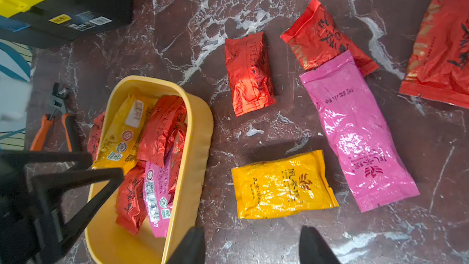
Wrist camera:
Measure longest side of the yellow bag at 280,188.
roughly 10.3 cm
